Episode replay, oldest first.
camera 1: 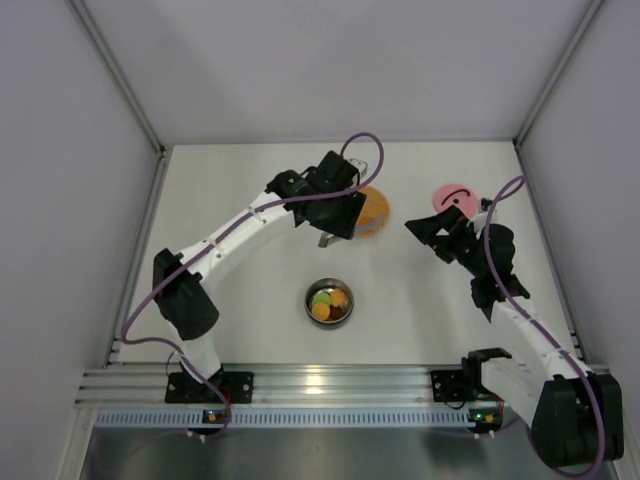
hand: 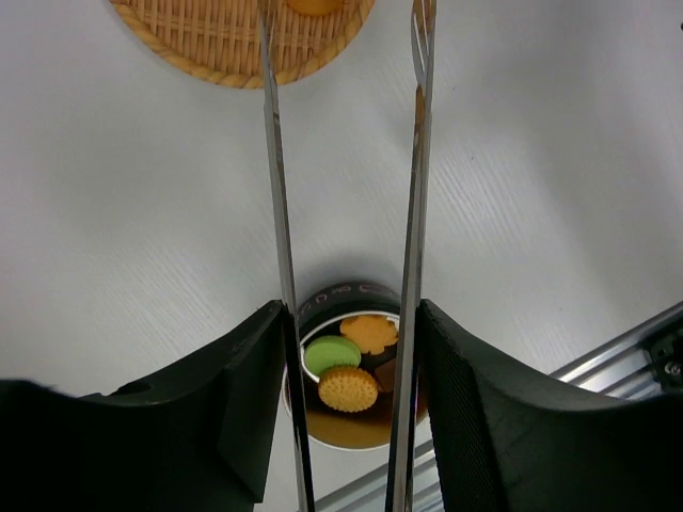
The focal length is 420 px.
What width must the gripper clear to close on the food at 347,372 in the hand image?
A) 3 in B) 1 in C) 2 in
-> C
